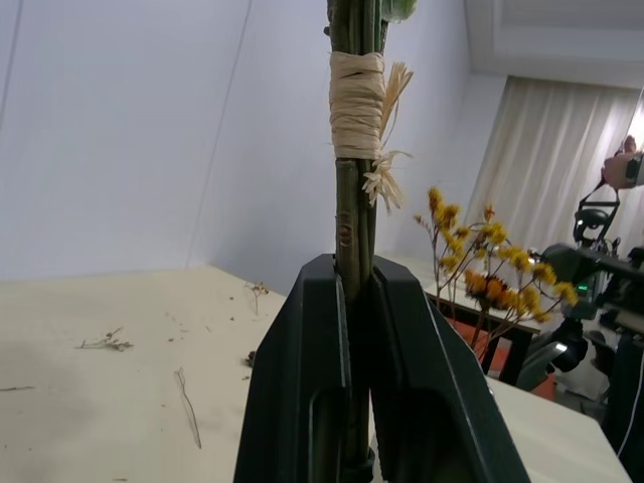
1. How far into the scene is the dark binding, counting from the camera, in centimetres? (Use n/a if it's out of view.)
n/a
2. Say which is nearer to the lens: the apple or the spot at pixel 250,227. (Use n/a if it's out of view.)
n/a
